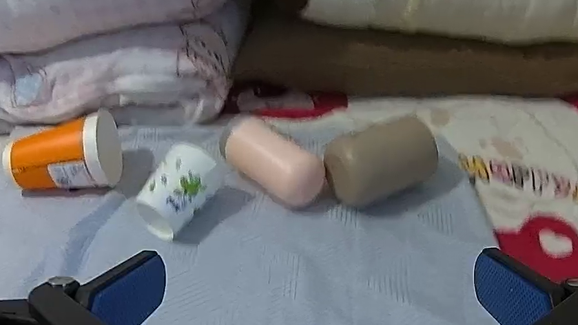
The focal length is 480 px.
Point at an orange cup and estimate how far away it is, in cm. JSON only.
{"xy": [61, 161], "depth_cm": 46.9}
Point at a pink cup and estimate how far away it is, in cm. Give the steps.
Pixel: (274, 170)
Edge pixels: (228, 135), (321, 193)
Apparent span = √((321 − 228)² + (193 − 135)²) = 110 px
Real span ≈ 11.7 cm
Depth = focal length × real span ÷ apparent span = 480 × 11.7 ÷ 110 = 51.1 cm
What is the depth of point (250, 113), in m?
0.679
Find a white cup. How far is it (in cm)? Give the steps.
Pixel: (177, 192)
Edge pixels: (155, 169), (201, 209)
Apparent span = √((201 − 155)² + (209 − 169)²) = 61 px
Real span ≈ 6.0 cm
Depth = focal length × real span ÷ apparent span = 480 × 6.0 ÷ 61 = 47.2 cm
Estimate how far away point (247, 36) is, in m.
0.695
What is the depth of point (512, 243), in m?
0.495
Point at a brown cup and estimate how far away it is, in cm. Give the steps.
Pixel: (379, 159)
Edge pixels: (328, 180), (435, 142)
Apparent span = √((435 − 328)² + (180 − 142)²) = 114 px
Real span ≈ 11.9 cm
Depth = focal length × real span ÷ apparent span = 480 × 11.9 ÷ 114 = 50.1 cm
